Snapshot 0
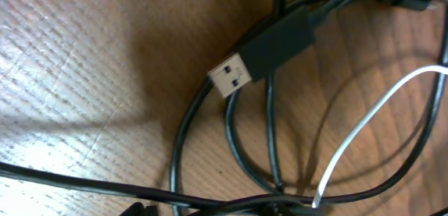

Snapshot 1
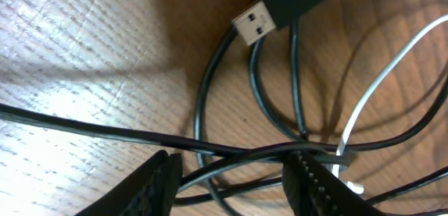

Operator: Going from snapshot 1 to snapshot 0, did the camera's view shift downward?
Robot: no
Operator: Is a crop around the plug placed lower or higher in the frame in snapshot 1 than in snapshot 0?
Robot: higher
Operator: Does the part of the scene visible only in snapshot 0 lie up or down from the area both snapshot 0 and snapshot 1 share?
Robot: up
